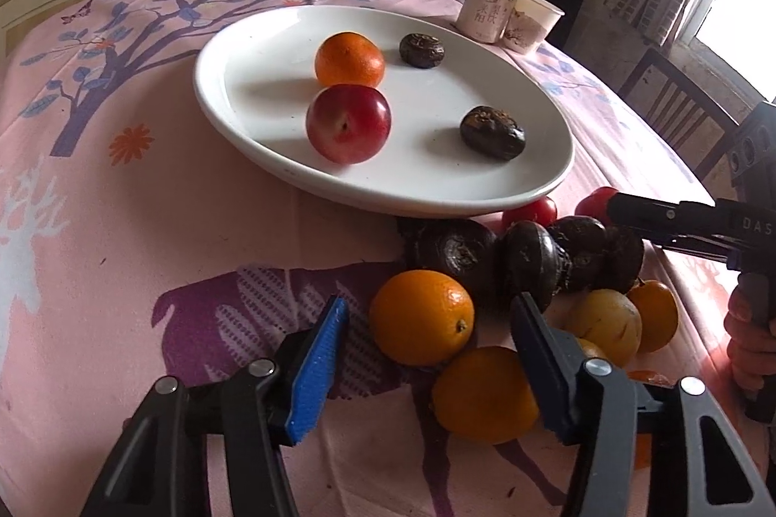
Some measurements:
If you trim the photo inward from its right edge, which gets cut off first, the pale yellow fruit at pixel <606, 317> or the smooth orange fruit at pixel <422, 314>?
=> the pale yellow fruit
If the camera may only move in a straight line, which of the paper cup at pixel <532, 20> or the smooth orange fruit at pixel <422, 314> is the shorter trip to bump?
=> the smooth orange fruit
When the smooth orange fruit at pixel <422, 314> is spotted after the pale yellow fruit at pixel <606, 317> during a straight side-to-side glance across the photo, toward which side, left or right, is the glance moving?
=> left
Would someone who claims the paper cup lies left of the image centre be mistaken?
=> yes
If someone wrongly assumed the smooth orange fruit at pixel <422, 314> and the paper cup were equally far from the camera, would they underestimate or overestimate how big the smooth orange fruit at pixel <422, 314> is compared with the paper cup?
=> overestimate
